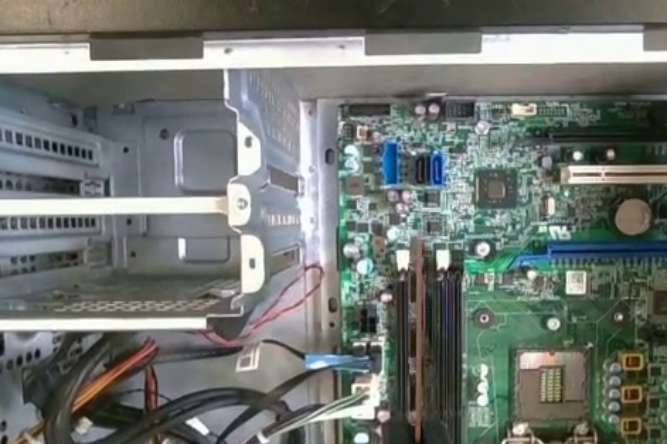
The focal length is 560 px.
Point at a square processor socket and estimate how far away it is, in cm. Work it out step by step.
Pixel: (551, 378)
Opposite edges: (514, 385), (585, 385)
Span in pixels = 585 - 514 = 71 px
Actual span ≈ 4.0 cm
Distance = focal length · actual span / span in pixels = 560 · 4.0 / 71 = 31.5 cm
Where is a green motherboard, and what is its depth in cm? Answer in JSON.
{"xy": [574, 243], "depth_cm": 30.9}
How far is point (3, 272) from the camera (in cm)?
23.2
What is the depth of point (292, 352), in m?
0.326
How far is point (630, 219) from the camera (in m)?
0.303
